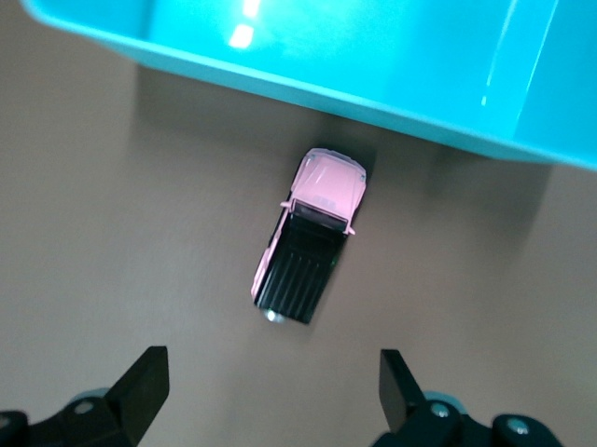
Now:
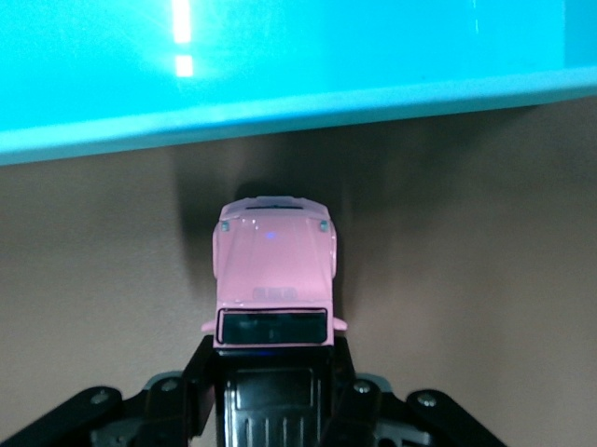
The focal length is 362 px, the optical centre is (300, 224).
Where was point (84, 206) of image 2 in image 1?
[226, 118]
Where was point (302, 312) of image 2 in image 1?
[335, 217]
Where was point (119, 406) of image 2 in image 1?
on the gripper
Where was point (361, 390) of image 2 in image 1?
on the gripper
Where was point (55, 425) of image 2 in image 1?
on the gripper
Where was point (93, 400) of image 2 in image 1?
on the gripper
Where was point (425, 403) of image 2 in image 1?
on the gripper
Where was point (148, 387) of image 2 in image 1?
on the gripper
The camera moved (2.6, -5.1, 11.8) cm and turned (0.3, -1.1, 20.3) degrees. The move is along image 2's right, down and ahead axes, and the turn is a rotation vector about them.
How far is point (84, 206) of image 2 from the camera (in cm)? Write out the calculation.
Same point in image 1: (226, 118)
Lens distortion: small
Without the rotation = (226, 118) rotated by (-0.3, 1.1, -20.3) degrees = (202, 151)
Disparity in x = 202 - 84 = 118 px
Pixels from centre = 202 - 300 = -98 px
Depth = (focal length * move right - pixels from centre * move ahead) / disparity = (362 * 2.6 - (-98) * 11.8) / 118 = (941.2 - (-1156.4)) / 118 = 2097.6 / 118 = 17.8 cm
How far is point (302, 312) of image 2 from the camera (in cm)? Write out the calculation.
Same point in image 1: (335, 217)
Lens distortion: small
Without the rotation = (335, 217) rotated by (-0.3, 1.1, -20.3) degrees = (338, 206)
Disparity in y = 206 - 312 = -106 px
Pixels from centre = 206 - 224 = -18 px
Depth = (focal length * move down - pixels from centre * move ahead) / disparity = (362 * (-5.1) - (-18) * 11.8) / (-106) = (-1846.2 - (-212.4)) / (-106) = -1633.8 / (-106) = 15.4 cm
